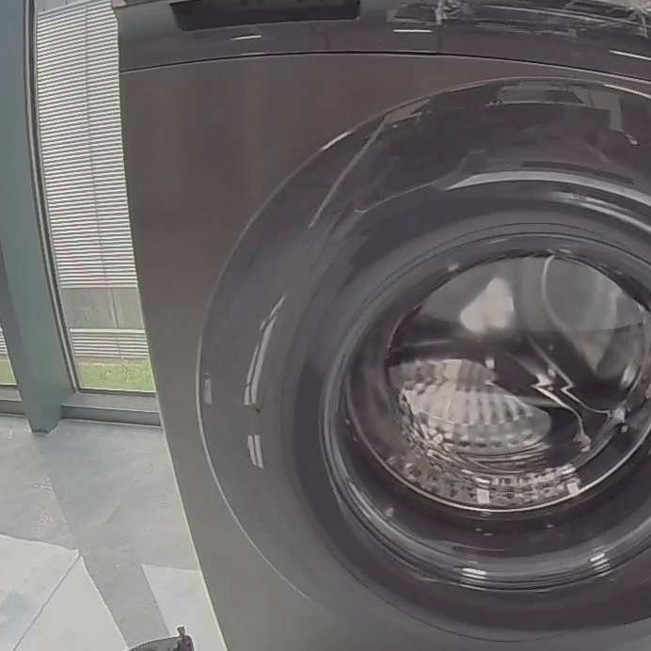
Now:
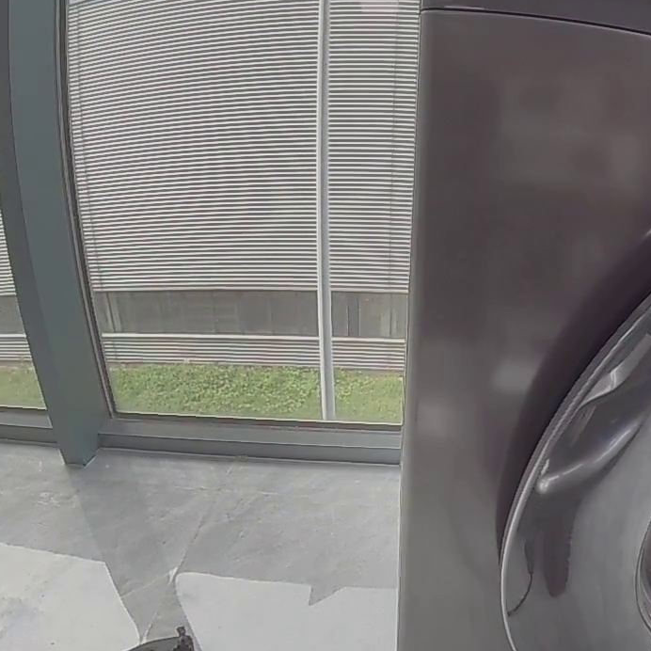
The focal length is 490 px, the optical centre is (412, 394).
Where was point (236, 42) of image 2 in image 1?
hidden
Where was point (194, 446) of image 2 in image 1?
[142, 417]
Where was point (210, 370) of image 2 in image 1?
hidden
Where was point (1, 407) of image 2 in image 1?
out of view
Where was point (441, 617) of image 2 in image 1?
[208, 507]
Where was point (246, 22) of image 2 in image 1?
hidden
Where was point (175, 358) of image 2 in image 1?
[128, 339]
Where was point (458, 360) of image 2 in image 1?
[164, 295]
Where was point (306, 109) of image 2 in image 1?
hidden
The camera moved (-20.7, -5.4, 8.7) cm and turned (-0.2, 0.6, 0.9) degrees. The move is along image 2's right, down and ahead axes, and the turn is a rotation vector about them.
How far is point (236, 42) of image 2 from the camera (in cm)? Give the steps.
In image 1: hidden, so can't triangulate
Depth ≈ 76.6 cm
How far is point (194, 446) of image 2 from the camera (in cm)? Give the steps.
In image 1: (142, 417)
Lens distortion: too large to triangulate
Depth ≈ 109.7 cm
